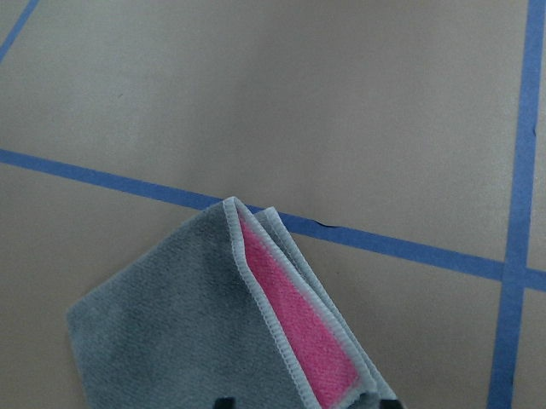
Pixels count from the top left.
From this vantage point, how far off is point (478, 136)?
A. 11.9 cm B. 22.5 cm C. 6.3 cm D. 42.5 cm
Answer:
B. 22.5 cm
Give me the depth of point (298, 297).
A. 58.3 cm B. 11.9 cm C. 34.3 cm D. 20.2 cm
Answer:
D. 20.2 cm
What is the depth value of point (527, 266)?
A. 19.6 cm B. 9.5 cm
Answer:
A. 19.6 cm
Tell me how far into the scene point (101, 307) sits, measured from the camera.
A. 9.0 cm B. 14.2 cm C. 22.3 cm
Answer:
C. 22.3 cm
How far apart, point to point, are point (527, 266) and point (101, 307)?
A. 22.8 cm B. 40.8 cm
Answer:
A. 22.8 cm
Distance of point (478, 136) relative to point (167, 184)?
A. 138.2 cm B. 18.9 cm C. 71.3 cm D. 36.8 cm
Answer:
B. 18.9 cm
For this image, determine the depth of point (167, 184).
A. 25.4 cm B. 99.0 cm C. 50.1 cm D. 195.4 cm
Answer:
A. 25.4 cm
